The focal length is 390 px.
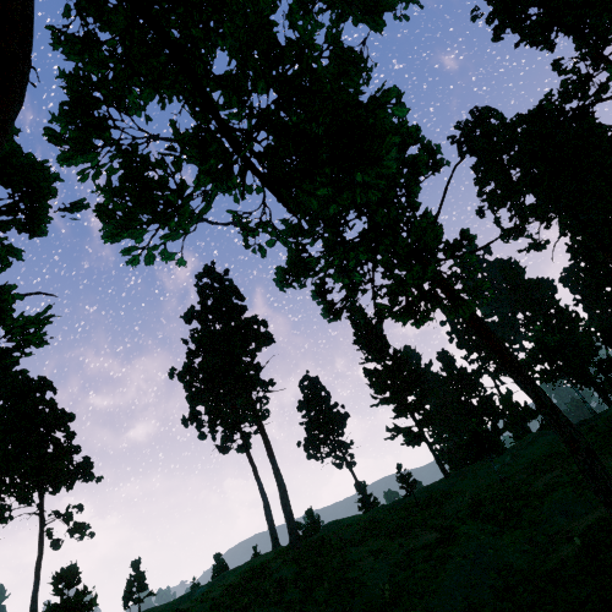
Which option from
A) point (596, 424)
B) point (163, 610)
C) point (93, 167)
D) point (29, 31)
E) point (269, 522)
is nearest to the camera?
point (29, 31)

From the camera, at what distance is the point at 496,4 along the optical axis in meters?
35.4

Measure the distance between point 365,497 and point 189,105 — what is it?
52.7 metres

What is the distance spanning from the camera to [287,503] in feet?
105

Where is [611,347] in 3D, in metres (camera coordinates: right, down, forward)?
(22.85, 3.17, 28.62)

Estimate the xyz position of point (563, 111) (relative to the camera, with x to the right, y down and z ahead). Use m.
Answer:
(21.01, -15.61, 32.45)

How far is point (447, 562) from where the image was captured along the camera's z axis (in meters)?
17.2

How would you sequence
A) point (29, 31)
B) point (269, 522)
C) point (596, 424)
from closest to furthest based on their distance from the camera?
1. point (29, 31)
2. point (596, 424)
3. point (269, 522)

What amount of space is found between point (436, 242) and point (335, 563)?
21.9 m

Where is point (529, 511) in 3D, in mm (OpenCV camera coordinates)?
(11316, 10411, 18925)

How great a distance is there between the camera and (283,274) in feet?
46.6

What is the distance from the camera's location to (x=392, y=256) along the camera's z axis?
13164 millimetres

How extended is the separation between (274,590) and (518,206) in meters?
42.5

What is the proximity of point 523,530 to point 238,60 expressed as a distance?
2154 cm

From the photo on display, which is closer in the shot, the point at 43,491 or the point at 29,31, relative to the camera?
the point at 29,31

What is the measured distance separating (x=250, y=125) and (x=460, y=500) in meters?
30.4

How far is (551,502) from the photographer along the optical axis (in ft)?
60.6

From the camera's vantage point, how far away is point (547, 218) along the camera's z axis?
37.6 m

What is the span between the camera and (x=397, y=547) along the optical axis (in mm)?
21611

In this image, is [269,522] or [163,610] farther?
[269,522]

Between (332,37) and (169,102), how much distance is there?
96.9 inches

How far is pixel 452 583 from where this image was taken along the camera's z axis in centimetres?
1585

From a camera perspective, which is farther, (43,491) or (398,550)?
(43,491)
